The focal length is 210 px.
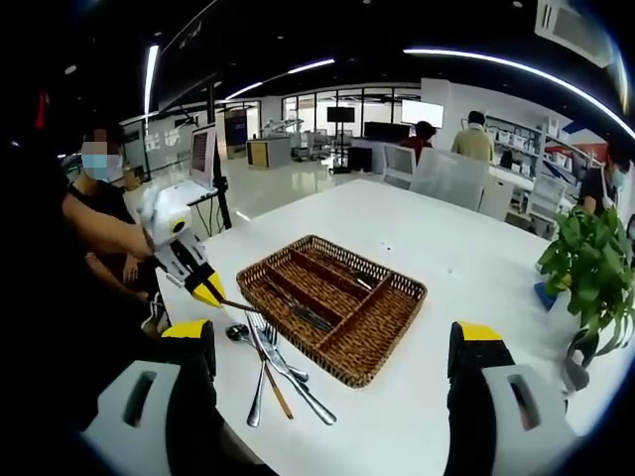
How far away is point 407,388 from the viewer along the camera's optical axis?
0.26m

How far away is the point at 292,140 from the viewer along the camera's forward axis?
5.26 meters

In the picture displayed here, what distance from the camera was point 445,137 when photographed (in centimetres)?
434.4

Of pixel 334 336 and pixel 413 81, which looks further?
pixel 413 81

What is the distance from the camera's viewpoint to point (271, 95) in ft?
18.68

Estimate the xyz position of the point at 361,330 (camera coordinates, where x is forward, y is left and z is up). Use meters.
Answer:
(0.367, -0.060, -0.193)

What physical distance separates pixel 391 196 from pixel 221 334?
3.072ft

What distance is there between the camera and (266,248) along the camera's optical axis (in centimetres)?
62.0

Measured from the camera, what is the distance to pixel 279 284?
469 mm

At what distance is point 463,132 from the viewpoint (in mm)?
1740

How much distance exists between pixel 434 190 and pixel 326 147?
4877mm

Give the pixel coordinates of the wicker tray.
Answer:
(396, 327)

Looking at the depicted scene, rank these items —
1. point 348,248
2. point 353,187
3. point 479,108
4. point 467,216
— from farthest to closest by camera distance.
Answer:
point 479,108 > point 353,187 > point 467,216 > point 348,248

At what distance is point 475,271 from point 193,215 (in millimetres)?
3473

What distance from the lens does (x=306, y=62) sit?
148.17 inches

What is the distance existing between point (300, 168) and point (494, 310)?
16.647 ft

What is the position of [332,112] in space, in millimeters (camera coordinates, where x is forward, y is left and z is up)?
(3949, -54, 2518)

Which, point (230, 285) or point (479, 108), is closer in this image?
point (230, 285)
